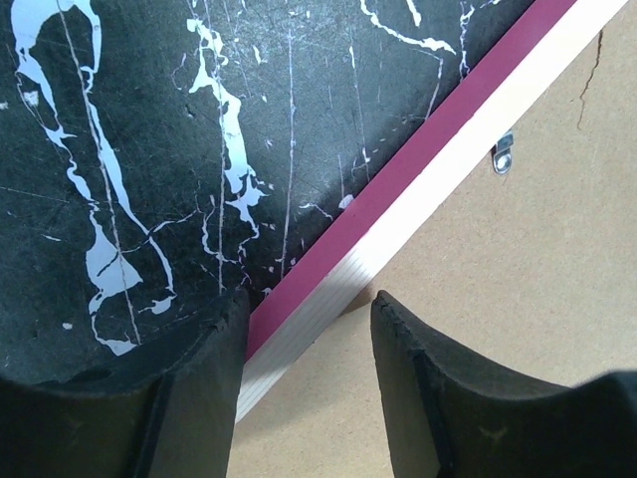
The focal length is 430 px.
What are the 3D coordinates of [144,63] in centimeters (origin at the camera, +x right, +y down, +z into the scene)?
(-4.6, -4.7, 11.4)

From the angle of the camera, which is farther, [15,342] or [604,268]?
[604,268]

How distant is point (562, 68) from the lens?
0.446 ft

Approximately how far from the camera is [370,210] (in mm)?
140

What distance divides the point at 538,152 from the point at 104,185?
147 mm

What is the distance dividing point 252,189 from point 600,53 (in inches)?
5.14

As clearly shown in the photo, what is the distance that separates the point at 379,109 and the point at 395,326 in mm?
74

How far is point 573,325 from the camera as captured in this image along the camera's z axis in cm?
20.5

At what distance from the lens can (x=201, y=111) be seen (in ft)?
0.406

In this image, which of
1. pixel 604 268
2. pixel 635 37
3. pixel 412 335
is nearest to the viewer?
pixel 412 335

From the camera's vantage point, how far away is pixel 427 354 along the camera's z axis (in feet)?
0.284

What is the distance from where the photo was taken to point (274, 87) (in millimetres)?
128

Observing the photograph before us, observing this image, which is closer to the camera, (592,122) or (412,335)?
(412,335)

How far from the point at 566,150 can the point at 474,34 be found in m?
0.057

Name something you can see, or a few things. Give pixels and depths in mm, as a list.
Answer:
- rail [419,209]: 139 mm
- board [598,249]: 190 mm

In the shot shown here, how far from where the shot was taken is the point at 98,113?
115 millimetres

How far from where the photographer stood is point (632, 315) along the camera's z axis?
0.719ft

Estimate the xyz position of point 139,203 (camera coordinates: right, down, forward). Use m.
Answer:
(-0.053, -0.010, 0.127)
